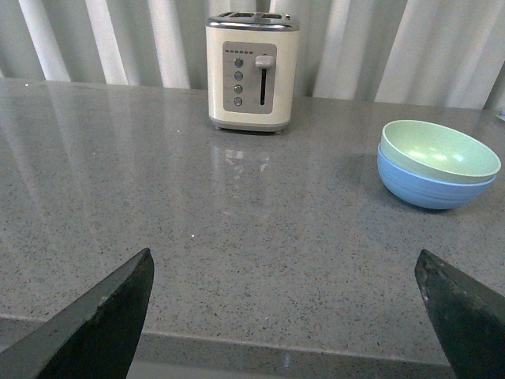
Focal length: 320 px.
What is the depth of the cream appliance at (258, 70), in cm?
52.2
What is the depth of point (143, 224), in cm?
34.9
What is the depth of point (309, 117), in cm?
68.8
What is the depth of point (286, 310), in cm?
25.7
